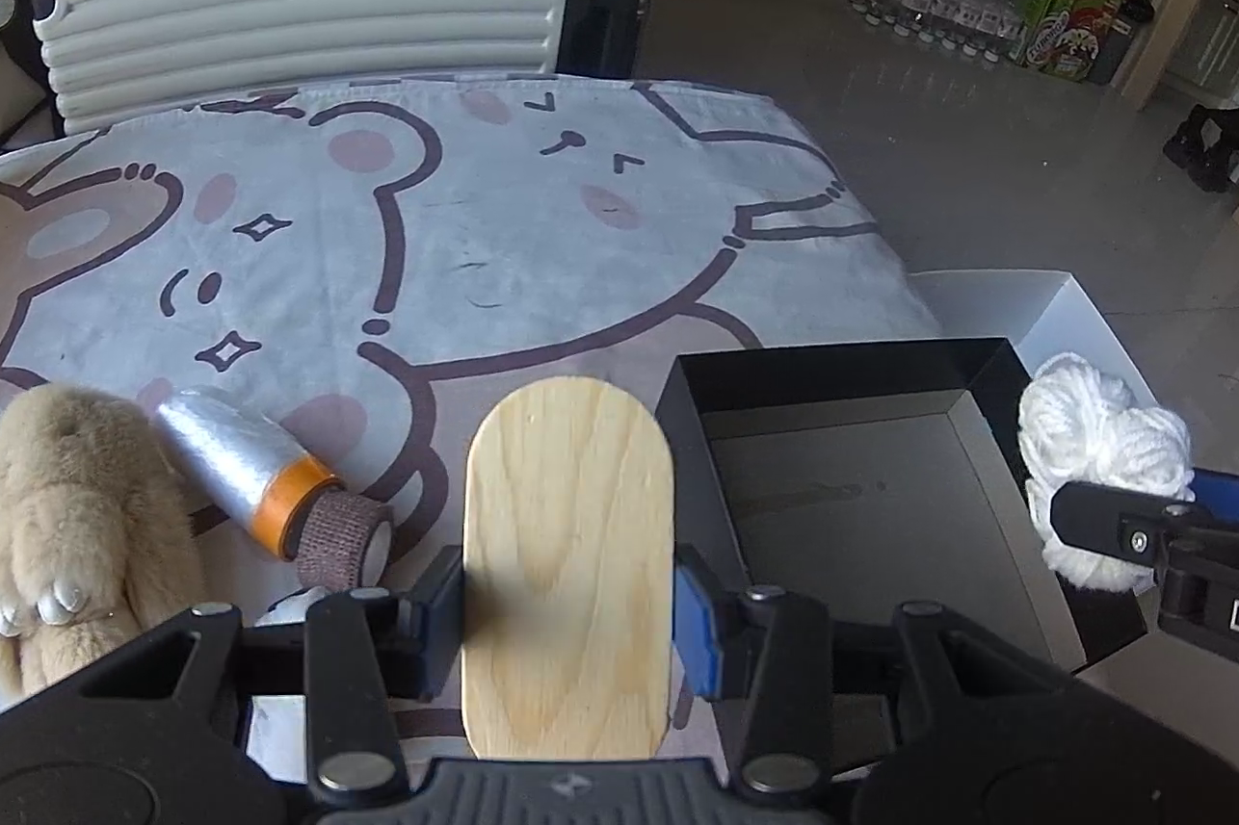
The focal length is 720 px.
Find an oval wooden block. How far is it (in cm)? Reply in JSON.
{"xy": [567, 559], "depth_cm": 14.0}
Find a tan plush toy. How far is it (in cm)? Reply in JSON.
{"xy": [69, 520], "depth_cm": 21.5}
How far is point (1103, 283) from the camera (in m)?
0.813
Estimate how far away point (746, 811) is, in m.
0.055
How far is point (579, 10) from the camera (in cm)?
50.9
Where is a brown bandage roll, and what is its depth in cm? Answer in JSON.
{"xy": [343, 541], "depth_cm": 26.0}
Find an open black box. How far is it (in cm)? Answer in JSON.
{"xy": [859, 512], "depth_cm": 34.0}
